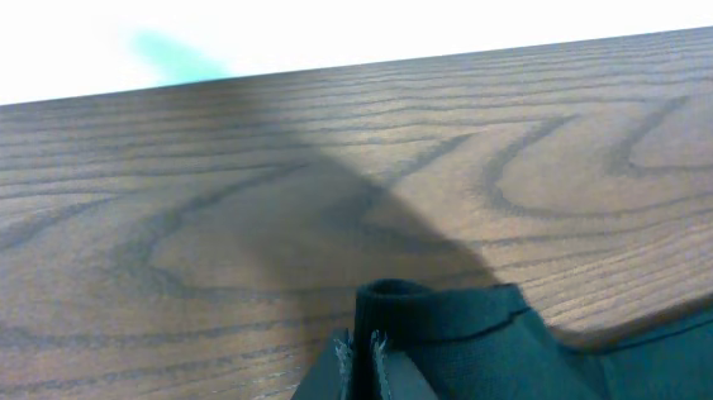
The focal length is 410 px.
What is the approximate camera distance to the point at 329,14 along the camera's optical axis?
22.6 cm

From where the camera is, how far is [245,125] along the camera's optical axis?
244mm

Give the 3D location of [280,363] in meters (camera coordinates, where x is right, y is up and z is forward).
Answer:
(-0.037, -0.080, 0.201)

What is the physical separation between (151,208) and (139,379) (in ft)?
0.274

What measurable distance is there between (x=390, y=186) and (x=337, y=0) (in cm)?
10.6

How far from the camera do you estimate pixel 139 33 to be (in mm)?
203

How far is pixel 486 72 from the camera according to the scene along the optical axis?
294 millimetres

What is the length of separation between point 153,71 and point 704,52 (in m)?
0.435

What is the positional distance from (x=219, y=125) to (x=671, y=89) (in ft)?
1.138

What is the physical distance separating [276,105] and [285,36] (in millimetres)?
42

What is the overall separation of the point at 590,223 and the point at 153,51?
0.278m

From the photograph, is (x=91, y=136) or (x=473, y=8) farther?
(x=473, y=8)

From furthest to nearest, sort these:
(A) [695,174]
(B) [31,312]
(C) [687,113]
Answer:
(C) [687,113]
(A) [695,174]
(B) [31,312]

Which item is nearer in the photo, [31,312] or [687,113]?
[31,312]

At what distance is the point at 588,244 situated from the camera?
0.257m

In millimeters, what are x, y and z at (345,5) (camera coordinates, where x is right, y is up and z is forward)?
(-6, 105, 222)

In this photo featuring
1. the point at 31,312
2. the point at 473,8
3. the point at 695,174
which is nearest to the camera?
the point at 31,312

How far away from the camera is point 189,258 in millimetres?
211

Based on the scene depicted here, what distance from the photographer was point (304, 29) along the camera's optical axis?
0.756ft

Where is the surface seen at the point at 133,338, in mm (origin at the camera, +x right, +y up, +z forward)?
(-105, -65, 193)

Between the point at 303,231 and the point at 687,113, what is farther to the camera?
the point at 687,113

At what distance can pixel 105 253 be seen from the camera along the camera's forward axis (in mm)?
205

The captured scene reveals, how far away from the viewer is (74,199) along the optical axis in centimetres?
21.2
